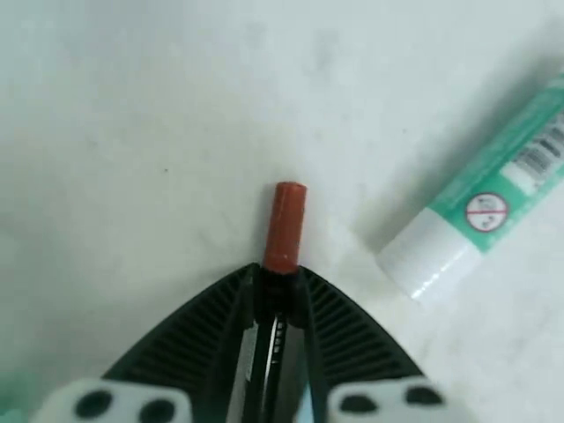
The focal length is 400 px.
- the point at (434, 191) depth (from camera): 12.5 centimeters
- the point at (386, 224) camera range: 12.8 centimeters
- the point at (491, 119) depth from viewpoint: 12.0 centimeters
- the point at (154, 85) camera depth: 12.2 centimeters
